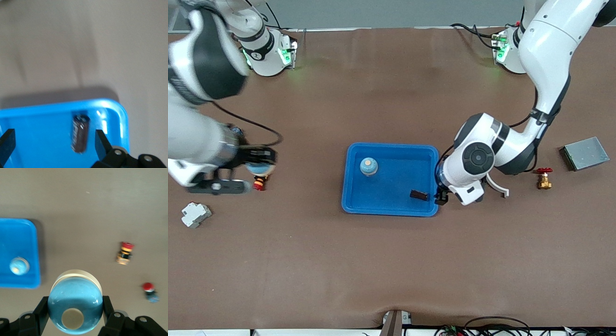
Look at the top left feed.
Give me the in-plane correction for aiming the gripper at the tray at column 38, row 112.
3 cm to the left, 1 cm up.
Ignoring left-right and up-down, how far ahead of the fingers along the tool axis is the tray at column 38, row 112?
6 cm.
